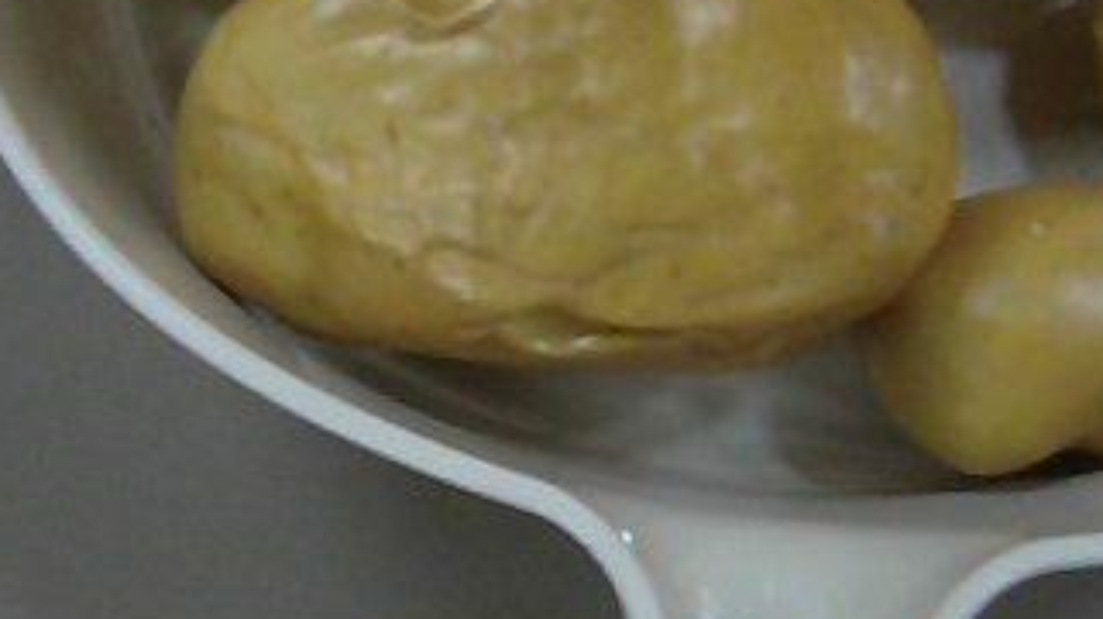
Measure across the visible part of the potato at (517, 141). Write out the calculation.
True size ≈ 9.1 cm
Endpoints: (176, 134), (953, 152)
Apparent size = √((953 − 176)² + (152 − 134)²) = 777 px
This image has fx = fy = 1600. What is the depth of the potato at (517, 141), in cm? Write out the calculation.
Distance = focal length × true size / apparent size = 1600 × 9.1 / 777 = 18.7 cm
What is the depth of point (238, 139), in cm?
17.6
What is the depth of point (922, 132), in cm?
19.0
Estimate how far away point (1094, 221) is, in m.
0.20
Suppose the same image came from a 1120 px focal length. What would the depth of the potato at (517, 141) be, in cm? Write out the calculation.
Distance = focal length × true size / apparent size = 1120 × 9.1 / 777 = 13.1 cm
